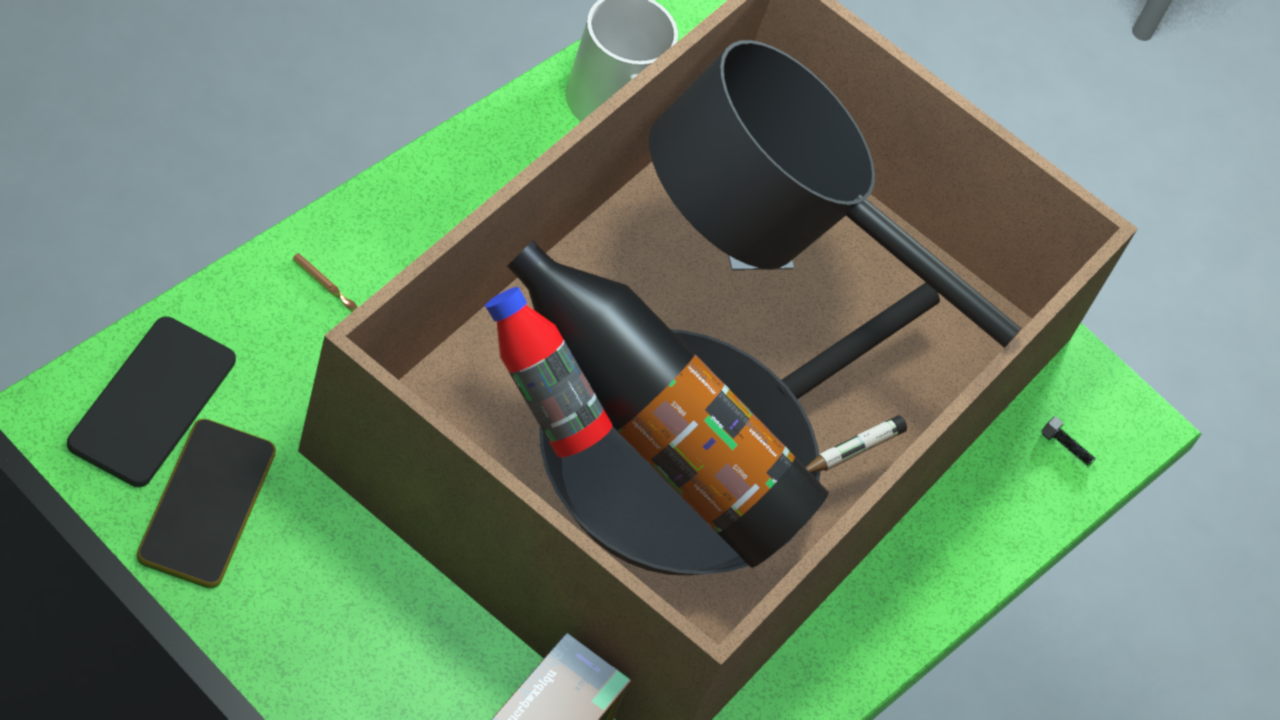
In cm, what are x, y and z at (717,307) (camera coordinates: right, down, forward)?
(6.8, -4.6, 251.7)

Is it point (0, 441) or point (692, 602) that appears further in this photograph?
point (692, 602)

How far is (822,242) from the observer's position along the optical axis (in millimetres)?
2585

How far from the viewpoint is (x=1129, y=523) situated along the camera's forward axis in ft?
10.90

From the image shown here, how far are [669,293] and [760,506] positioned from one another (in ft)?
1.04

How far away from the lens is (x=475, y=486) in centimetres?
219.5

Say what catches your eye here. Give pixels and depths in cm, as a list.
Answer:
- marker [858, 444]: 238.9 cm

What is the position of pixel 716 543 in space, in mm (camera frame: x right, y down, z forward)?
(64, 153, 2374)

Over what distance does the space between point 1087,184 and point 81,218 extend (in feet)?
4.11

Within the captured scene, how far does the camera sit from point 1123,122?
3676 millimetres

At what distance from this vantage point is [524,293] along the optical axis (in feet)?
8.13

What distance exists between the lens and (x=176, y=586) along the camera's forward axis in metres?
2.25

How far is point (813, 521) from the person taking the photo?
2.41 m

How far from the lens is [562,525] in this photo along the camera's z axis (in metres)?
2.16

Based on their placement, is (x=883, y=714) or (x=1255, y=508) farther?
(x=1255, y=508)

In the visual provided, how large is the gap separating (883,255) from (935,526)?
0.28 meters

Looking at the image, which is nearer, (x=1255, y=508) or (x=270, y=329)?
(x=270, y=329)

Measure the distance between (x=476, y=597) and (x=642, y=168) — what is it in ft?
1.58
